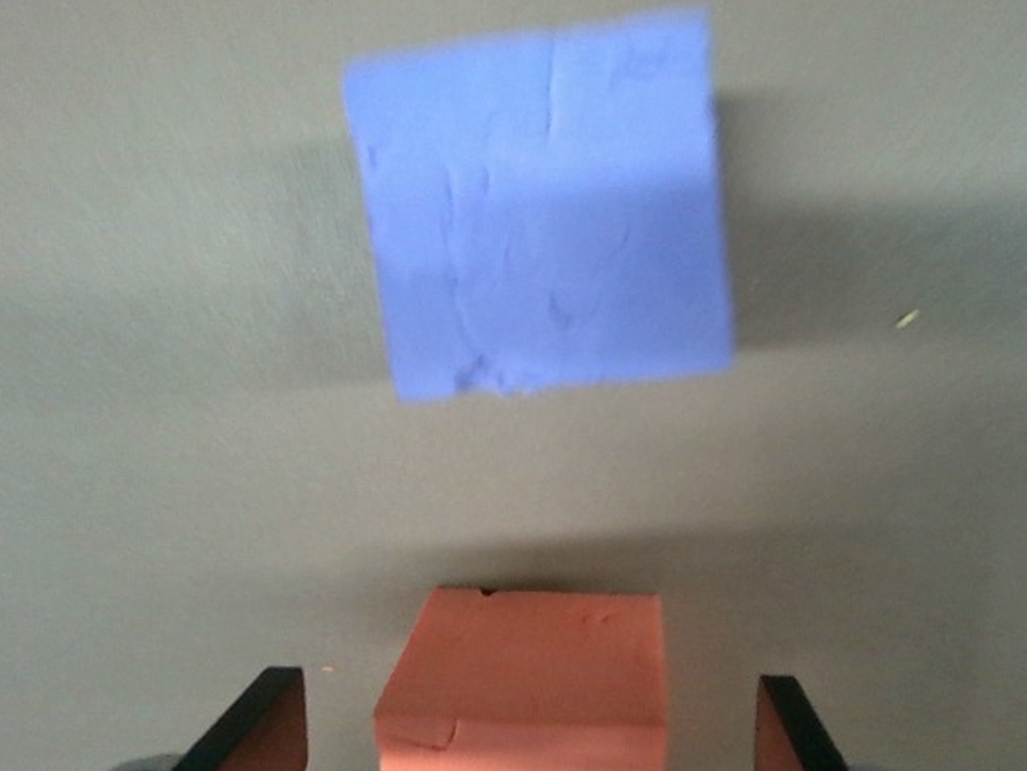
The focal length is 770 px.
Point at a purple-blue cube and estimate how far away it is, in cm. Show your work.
Location: (541, 164)
Edges: (522, 33), (570, 383)
Size in pixels = sqrt((570 - 522)^2 + (383 - 33)^2) = 353 px
Physical size: about 5.9 cm
Depth = focal length * physical size / size in pixels = 770 * 5.9 / 353 = 12.9 cm
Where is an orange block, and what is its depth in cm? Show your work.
Location: (519, 716)
Edges: (377, 741), (665, 741)
Size in pixels = 665 - 377 = 288 px
Physical size: about 5.9 cm
Depth = focal length * physical size / size in pixels = 770 * 5.9 / 288 = 15.8 cm
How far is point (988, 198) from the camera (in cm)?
18.2
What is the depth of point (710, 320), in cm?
13.5
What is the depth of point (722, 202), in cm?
18.6
